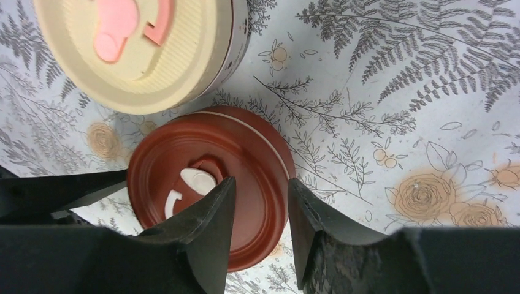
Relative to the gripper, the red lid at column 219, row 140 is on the left.
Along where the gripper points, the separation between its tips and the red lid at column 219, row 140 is 0.9 inches.
